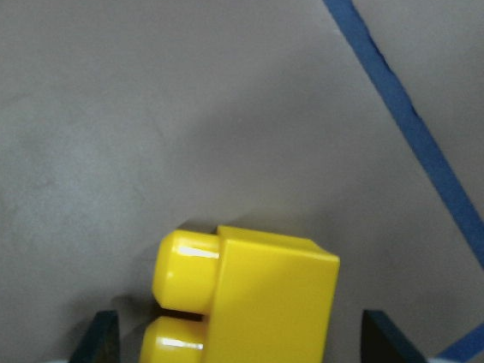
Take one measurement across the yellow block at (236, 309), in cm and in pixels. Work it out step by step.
True span ≈ 5.5 cm
Edge pixels: (156, 297), (327, 324)
Span in the image = √((327 - 156)² + (324 - 297)²) = 173 px
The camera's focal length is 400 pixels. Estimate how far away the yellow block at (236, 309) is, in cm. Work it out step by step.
Distance from the camera = focal length × true span / span in the image = 400 × 5.5 / 173 = 12.7 cm
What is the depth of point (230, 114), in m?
0.153
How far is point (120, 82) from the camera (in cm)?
14.9
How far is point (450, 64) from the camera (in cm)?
15.9
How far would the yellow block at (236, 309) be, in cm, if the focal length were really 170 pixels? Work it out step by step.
Distance from the camera = focal length × true span / span in the image = 170 × 5.5 / 173 = 5.4 cm
